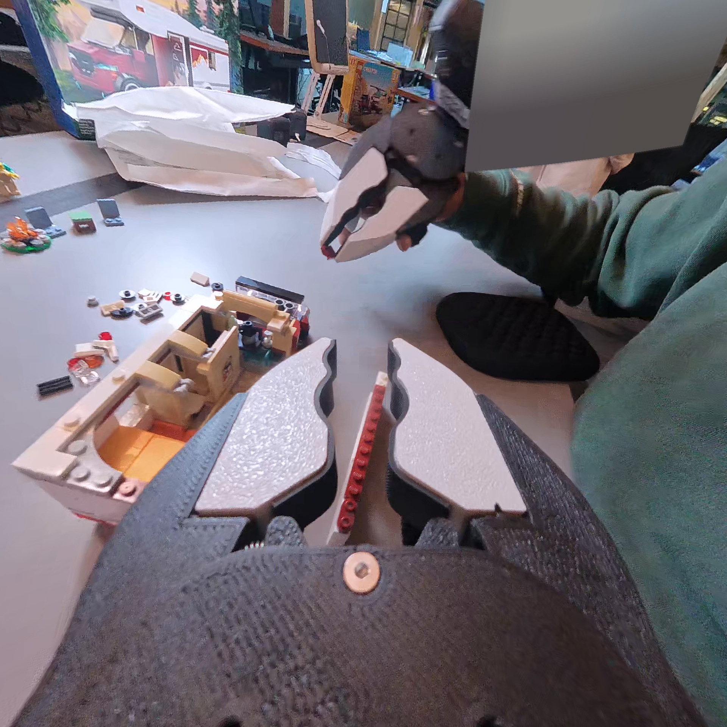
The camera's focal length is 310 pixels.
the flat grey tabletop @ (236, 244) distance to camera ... 358mm.
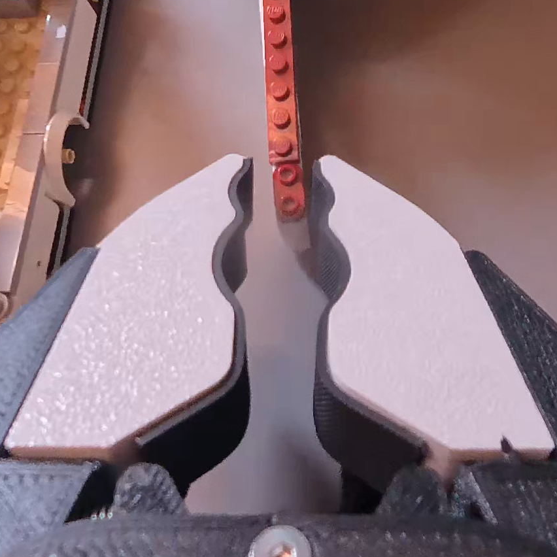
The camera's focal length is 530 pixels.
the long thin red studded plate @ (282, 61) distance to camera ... 140mm.
